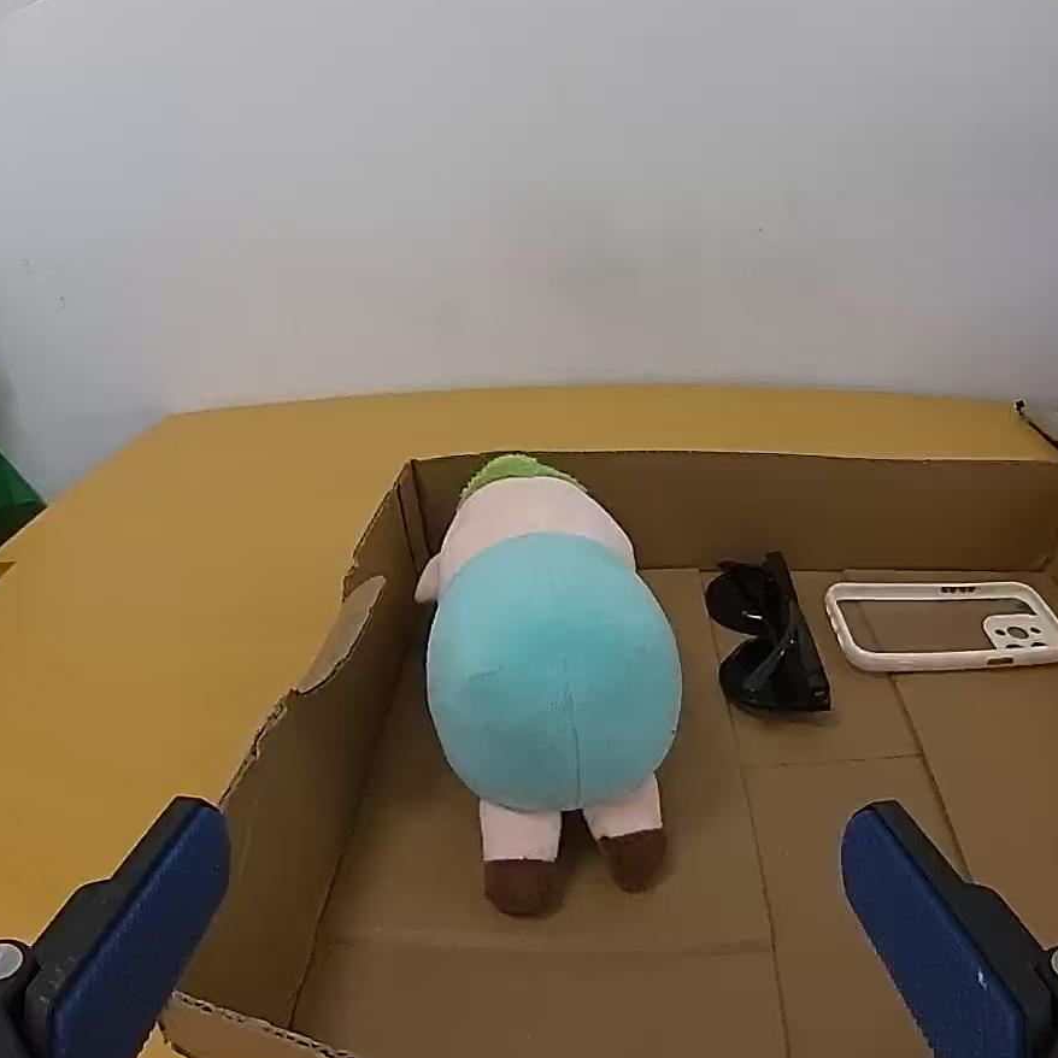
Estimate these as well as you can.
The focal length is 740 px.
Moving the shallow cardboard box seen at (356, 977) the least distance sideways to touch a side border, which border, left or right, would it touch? left
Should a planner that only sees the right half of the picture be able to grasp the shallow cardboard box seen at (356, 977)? no
